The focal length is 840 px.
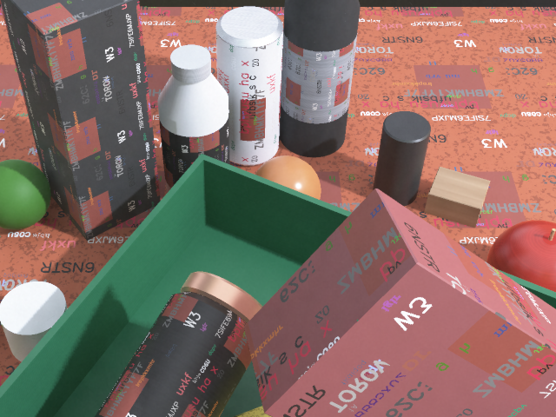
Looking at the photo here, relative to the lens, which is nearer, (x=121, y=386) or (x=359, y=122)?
(x=121, y=386)

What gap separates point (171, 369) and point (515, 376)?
18.9 cm

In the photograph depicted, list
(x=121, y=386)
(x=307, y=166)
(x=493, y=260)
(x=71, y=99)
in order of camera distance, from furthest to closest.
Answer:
(x=307, y=166) → (x=493, y=260) → (x=71, y=99) → (x=121, y=386)

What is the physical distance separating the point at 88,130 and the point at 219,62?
0.13 m

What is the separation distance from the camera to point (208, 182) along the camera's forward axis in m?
0.65

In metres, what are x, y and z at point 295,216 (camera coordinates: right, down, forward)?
(0.013, 0.006, 0.630)

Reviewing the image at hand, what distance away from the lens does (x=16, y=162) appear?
0.66 m

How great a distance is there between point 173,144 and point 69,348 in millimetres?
186

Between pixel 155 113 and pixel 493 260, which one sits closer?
pixel 493 260

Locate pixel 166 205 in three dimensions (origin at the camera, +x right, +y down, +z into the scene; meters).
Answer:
(-0.081, -0.002, 0.607)

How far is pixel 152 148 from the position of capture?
66.0 cm

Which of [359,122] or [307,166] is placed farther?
[359,122]

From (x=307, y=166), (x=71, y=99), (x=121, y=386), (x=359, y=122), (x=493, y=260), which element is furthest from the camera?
(x=359, y=122)

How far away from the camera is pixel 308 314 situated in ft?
1.33

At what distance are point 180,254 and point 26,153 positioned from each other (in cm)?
18.9

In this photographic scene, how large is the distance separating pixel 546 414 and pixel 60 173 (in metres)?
0.40

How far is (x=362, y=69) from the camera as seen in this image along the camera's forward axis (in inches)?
33.02

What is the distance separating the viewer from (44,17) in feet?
1.77

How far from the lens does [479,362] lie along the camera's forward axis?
40.5cm

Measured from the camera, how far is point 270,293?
64.4 centimetres

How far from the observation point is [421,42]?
87.3 cm

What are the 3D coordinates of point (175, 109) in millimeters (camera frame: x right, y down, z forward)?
(-77, -75, 634)

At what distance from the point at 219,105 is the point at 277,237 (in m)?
0.11
